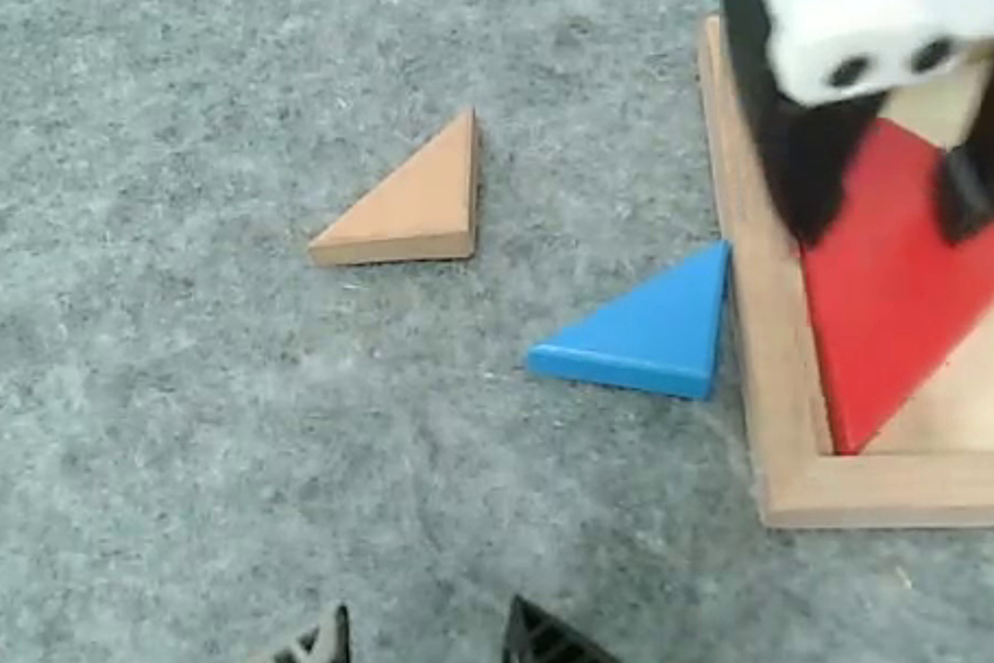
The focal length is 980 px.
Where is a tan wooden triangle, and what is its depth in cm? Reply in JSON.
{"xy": [417, 214], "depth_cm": 20.3}
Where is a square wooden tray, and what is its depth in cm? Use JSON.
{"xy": [982, 491], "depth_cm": 16.9}
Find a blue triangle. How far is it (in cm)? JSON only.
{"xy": [644, 336], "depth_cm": 18.7}
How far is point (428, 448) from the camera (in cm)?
19.1
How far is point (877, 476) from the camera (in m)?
0.172
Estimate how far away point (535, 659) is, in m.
0.123
